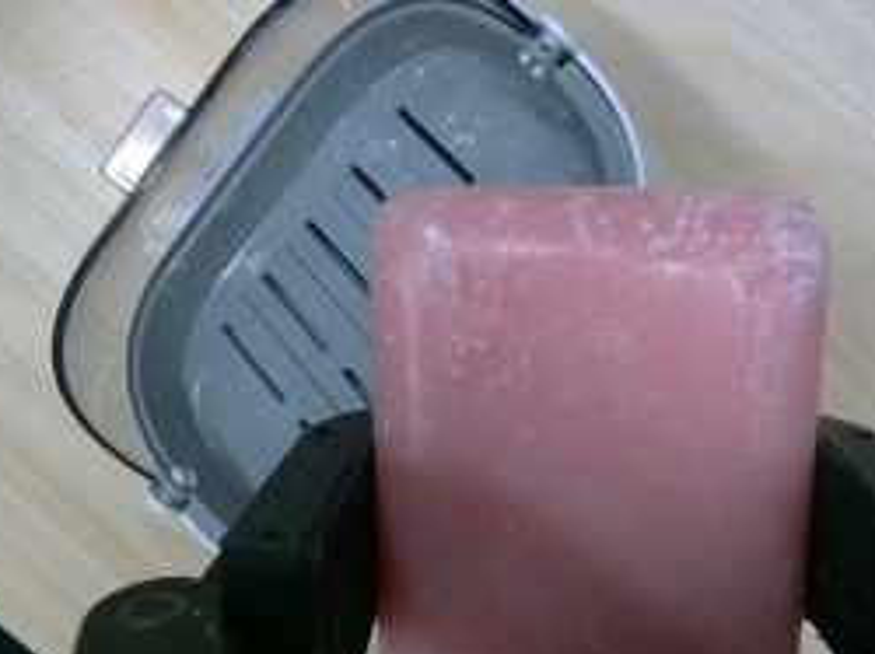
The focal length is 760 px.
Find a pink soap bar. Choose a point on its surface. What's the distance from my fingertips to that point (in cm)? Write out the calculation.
Where the fingertips would meet: at (580, 463), depth ≈ 11.2 cm
Pink soap bar: at (600, 316), depth ≈ 7.7 cm
Ahead = object depth - fingertip depth = 7.7 - 11.2 = -3.5 cm
Right of the fingertips ≈ -0.1 cm
Down from the fingertips ≈ -1.7 cm
Distance = √(ahead² + right² + down²) = √((-3.5)² + (-0.1)² + (-1.7)²) = 3.9 cm
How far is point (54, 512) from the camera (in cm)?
23.1
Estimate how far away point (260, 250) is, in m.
0.176
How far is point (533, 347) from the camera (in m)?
0.078
